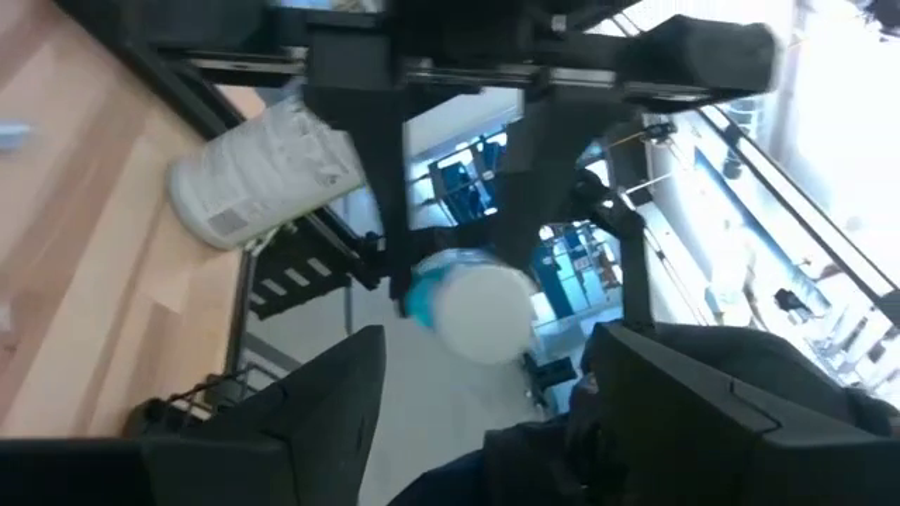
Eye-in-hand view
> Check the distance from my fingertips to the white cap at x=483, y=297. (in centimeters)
It's 1.4 cm.
